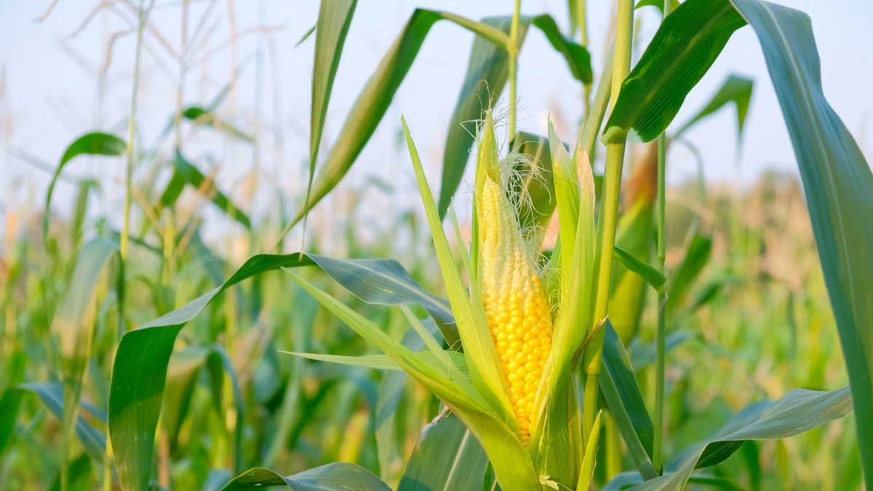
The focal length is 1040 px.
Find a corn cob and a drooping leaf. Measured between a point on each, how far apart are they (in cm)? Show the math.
Corn cob: pixel (513, 301), depth ≈ 65.0 cm
Drooping leaf: pixel (394, 77), depth ≈ 82.0 cm
Gap across the image ≈ 18.7 cm
Depth gap = 82.0 − 65.0 = 17.0 cm
Straight-line distance = √(gap across the image² + depth gap²) = √(18.7² + 17.0²) = 25.3 cm
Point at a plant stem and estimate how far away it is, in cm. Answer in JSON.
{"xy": [660, 311], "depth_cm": 76.9}
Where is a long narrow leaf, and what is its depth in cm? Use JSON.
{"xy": [310, 479], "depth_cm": 70.9}
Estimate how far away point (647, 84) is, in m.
0.64
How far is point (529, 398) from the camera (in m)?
0.65
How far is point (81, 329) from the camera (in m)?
0.88
